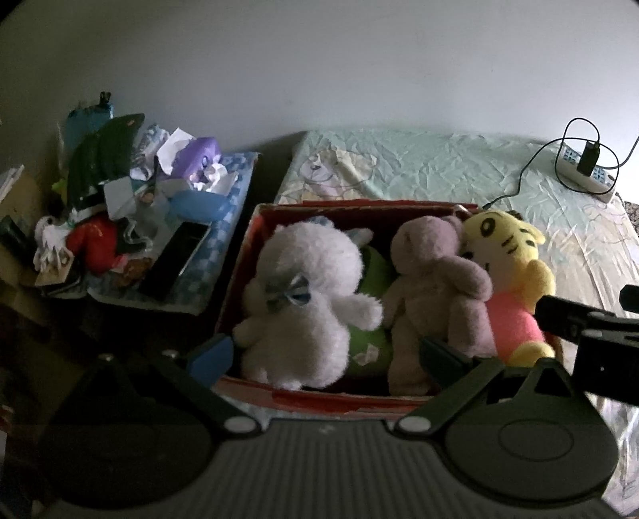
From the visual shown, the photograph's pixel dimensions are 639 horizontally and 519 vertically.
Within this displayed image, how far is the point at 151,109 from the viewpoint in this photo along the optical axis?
0.620 metres

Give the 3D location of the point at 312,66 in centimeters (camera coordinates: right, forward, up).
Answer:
(-3.4, 52.6, 42.3)

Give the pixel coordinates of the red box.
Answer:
(253, 255)

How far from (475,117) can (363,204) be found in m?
0.480

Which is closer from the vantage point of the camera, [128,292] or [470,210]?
[470,210]

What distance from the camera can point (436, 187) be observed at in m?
0.491

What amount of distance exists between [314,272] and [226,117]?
635mm

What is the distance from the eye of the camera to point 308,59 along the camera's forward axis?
1.685 ft

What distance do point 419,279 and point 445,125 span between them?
521 mm

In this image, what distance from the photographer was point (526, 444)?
4.4 centimetres

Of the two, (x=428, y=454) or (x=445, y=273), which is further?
(x=445, y=273)

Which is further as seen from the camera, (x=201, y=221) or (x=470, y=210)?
(x=201, y=221)

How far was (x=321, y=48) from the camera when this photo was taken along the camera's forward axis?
489 millimetres

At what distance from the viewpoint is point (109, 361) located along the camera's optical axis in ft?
0.249

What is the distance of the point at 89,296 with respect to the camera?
46.1cm

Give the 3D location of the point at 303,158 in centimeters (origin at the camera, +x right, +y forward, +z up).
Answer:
(-5.2, 57.8, 21.9)

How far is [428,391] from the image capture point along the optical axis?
8.24 inches

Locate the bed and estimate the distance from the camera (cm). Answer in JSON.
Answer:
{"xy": [439, 172], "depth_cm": 51.4}

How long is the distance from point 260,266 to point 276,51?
1.775 feet
